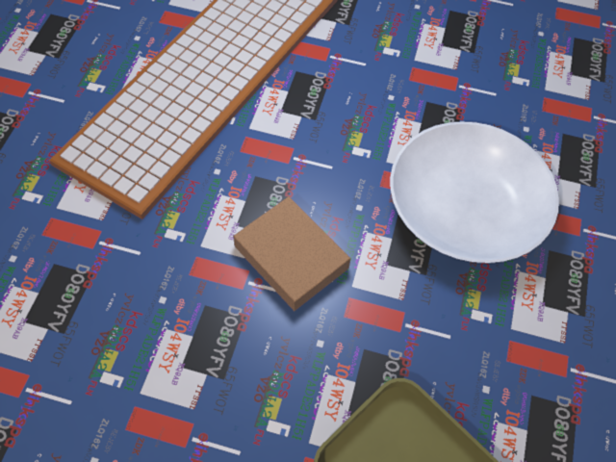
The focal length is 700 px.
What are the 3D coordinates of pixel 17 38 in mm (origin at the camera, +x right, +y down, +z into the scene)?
(-367, -243, 886)

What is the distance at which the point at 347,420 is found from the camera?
63.6 cm

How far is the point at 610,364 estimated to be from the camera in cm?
69.3

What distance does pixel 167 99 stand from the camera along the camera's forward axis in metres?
0.822

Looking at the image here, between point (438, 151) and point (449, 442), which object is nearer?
point (449, 442)

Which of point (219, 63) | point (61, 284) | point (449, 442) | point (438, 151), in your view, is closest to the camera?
point (449, 442)

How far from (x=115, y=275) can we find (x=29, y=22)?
0.394 m

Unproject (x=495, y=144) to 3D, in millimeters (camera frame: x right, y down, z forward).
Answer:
(212, -98, 795)

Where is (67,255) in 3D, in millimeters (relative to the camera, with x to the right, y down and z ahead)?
(-252, 26, 734)

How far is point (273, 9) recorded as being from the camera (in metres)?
0.904

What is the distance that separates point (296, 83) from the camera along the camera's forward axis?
2.835 ft

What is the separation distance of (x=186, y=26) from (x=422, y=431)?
1.869 ft

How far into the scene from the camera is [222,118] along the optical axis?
81.4 cm

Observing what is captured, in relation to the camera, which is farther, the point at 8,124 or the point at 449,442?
the point at 8,124

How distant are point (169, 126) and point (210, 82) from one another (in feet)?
0.261

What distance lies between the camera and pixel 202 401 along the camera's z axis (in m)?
0.661

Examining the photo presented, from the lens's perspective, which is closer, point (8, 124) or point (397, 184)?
point (397, 184)

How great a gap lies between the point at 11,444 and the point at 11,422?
2.0cm

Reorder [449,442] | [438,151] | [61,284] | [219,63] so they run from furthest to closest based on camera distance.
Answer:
[219,63], [438,151], [61,284], [449,442]

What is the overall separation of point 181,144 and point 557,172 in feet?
1.419

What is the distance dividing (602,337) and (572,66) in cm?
36.9

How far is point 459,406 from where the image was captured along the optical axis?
2.186 ft

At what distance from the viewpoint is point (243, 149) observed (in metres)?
0.810
